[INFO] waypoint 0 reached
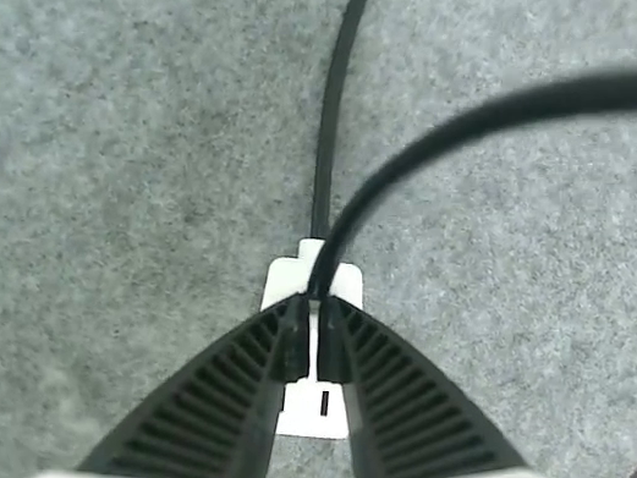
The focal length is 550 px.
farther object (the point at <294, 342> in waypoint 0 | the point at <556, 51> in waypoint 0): the point at <556, 51> in waypoint 0
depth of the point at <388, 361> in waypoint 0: 0.106 m
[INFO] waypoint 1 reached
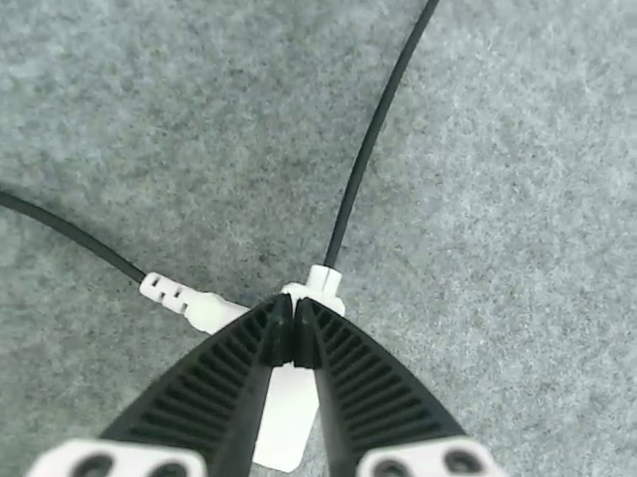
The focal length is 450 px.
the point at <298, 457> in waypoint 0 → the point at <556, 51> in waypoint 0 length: 0.157 m
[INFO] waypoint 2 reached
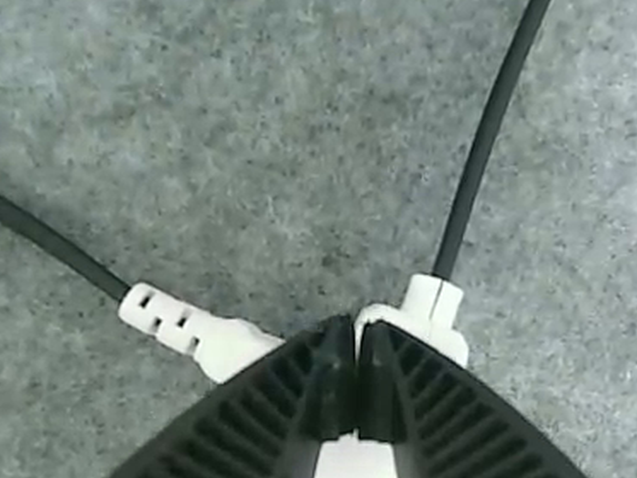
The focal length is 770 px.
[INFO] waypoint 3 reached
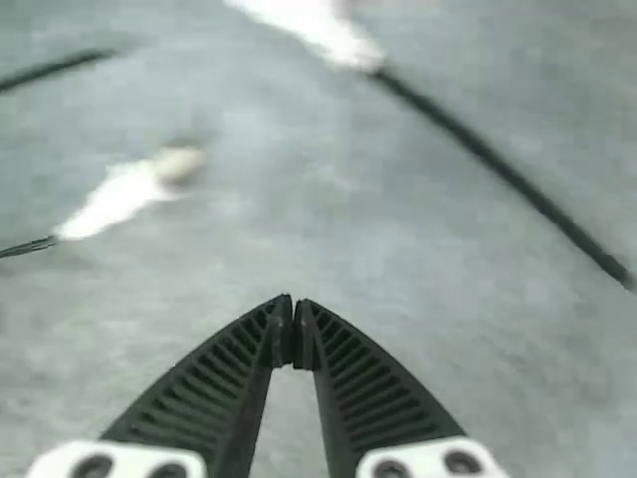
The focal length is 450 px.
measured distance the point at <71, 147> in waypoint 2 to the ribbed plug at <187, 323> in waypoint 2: 0.037 m
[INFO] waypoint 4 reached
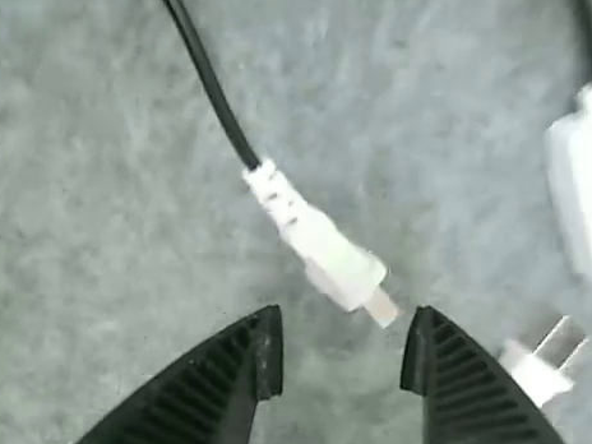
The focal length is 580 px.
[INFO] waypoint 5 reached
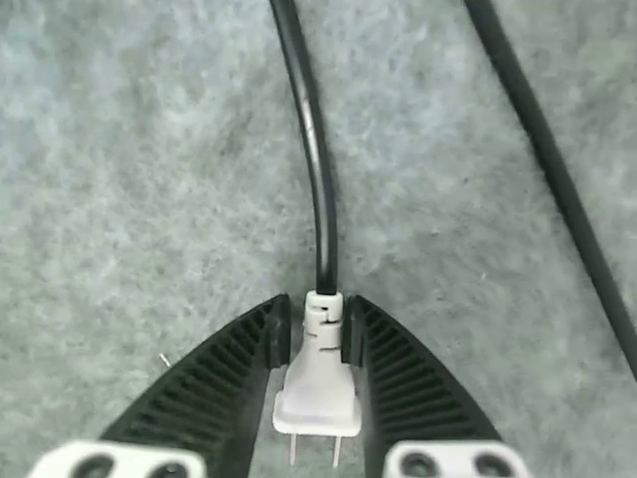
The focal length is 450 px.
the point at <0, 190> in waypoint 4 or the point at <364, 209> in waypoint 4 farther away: the point at <364, 209> in waypoint 4
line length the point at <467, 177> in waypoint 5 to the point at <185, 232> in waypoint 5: 0.082 m
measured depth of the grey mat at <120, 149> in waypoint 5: 0.119 m
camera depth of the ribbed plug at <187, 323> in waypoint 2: 0.141 m
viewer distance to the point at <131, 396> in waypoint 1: 0.138 m
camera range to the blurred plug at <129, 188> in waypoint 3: 0.183 m
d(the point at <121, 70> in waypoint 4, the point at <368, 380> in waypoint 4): 0.141 m
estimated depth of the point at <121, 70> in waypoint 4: 0.137 m
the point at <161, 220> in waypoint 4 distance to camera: 0.157 m
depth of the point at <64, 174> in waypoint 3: 0.181 m
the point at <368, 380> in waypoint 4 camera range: 0.217 m
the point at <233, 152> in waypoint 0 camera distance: 0.167 m
